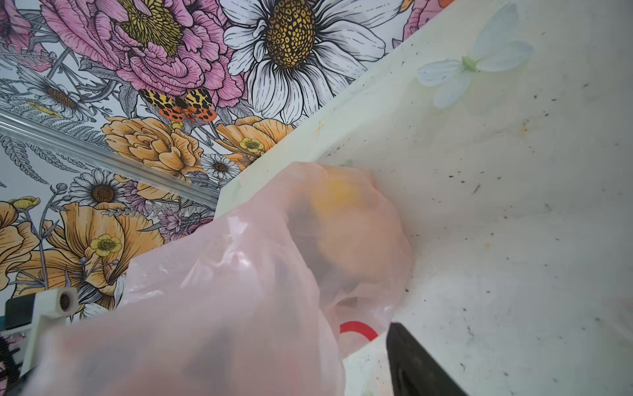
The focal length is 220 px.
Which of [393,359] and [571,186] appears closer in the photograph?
[393,359]

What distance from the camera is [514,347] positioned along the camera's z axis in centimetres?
15.7

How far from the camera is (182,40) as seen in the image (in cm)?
37.3

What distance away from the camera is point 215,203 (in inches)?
33.04

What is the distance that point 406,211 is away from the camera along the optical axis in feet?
0.815

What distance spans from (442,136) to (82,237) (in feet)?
2.772

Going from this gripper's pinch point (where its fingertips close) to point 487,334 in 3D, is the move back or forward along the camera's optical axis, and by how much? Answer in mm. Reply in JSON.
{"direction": "forward", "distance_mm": 75}

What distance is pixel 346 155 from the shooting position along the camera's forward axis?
351 mm

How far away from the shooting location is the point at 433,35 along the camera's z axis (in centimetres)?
29.2

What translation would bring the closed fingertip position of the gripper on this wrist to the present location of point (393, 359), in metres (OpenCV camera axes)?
(0.032, 0.005, -0.008)

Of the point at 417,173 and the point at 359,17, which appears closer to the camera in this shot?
the point at 417,173

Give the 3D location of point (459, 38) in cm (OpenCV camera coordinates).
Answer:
(17.6, -18.6, 26.2)

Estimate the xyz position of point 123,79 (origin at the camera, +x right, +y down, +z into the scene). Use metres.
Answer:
(-0.374, -0.237, 0.443)

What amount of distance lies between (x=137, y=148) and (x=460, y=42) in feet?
2.480

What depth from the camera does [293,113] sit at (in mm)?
492

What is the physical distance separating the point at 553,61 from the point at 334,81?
0.974ft

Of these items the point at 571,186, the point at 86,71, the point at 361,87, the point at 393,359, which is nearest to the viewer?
the point at 393,359

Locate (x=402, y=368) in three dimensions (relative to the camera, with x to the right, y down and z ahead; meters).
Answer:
(0.033, 0.054, 0.080)

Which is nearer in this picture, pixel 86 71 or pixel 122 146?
pixel 86 71

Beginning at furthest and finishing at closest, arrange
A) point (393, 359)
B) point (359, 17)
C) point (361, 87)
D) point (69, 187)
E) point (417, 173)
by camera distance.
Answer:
point (69, 187)
point (361, 87)
point (359, 17)
point (417, 173)
point (393, 359)

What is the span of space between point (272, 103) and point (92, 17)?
0.297 m

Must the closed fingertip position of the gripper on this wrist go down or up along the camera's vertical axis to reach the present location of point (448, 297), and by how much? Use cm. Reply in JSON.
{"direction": "down", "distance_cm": 2.4}

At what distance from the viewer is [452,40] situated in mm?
268

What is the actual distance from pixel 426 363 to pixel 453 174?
20.1 cm

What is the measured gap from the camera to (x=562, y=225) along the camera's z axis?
0.157 m

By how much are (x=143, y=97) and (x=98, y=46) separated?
9.7cm

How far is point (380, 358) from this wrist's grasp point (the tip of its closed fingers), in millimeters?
172
